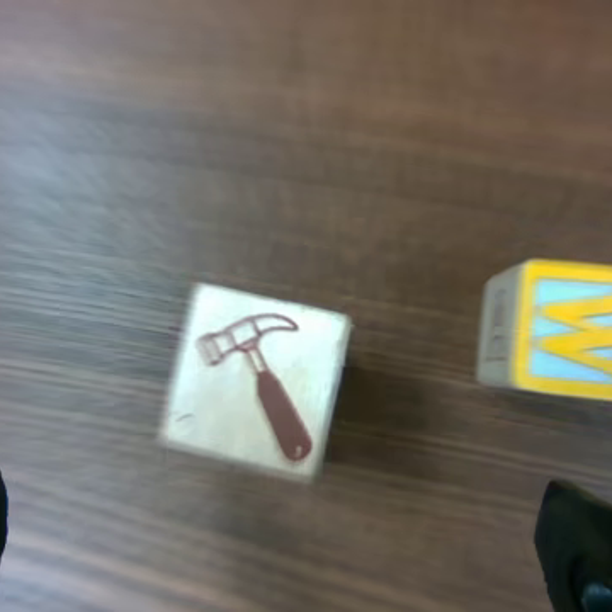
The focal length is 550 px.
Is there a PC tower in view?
no
Find the yellow cube. Give the pixel, then the depth in centimetres. (Use "N/A" if it's out of view.)
(575, 332), 12.5 centimetres
